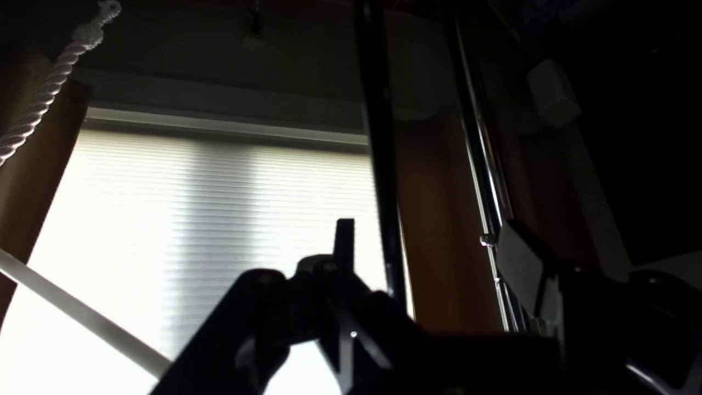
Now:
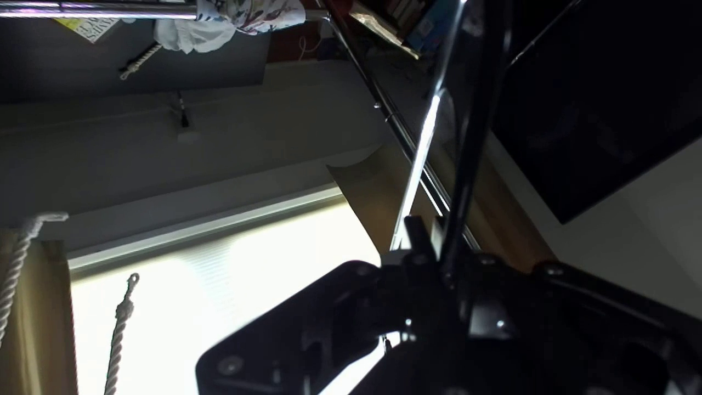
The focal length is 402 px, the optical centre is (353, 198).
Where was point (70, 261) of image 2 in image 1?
[90, 108]
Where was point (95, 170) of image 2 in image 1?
[153, 41]
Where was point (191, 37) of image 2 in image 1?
out of view
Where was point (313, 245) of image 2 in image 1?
[333, 185]
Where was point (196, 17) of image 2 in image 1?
out of view
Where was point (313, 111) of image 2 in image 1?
[389, 60]
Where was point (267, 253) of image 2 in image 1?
[283, 175]
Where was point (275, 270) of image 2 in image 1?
[283, 194]
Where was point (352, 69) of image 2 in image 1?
[447, 35]
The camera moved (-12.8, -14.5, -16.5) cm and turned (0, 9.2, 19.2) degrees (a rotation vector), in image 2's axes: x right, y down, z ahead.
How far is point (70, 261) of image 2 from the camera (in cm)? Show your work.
Match in image 1: (90, 108)
Lens distortion: small
With the camera's turn undone = (90, 108) rotated by (0, -9.2, -19.2) degrees = (-31, 211)
Disparity in x = -31 - 70 = -101 px
Pixels from centre = -31 - 353 = -384 px
Depth = (focal length * move right - pixels from centre * move ahead) / disparity = (402 * (-12.8) - (-384) * (-16.5)) / (-101) = (-5145.6 - 6336) / (-101) = -11481.6 / (-101) = 113.7 cm
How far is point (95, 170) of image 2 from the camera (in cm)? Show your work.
Match in image 1: (153, 41)
Lens distortion: small
With the camera's turn undone = (153, 41) rotated by (0, -9.2, -19.2) degrees = (18, 118)
Disparity in x = 18 - 95 = -77 px
Pixels from centre = 18 - 353 = -335 px
Depth = (focal length * move right - pixels from centre * move ahead) / disparity = (402 * (-12.8) - (-335) * (-16.5)) / (-77) = (-5145.6 - 5527.5) / (-77) = -10673.1 / (-77) = 138.6 cm
